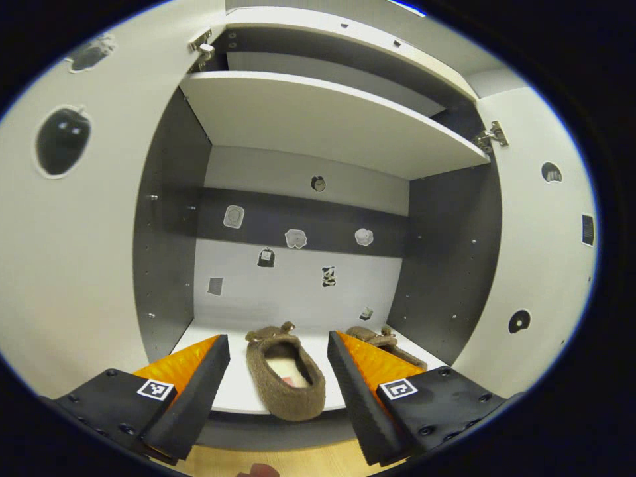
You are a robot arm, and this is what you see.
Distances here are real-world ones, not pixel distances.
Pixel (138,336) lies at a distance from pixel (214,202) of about 33.0 cm.
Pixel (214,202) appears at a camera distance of 39.2 cm.
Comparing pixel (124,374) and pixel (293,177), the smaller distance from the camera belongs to pixel (124,374).
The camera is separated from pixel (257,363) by 23.7 cm.
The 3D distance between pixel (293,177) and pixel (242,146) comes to 13.7 cm.
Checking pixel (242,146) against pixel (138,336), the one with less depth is pixel (138,336).
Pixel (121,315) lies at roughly 11.3 cm from the camera.
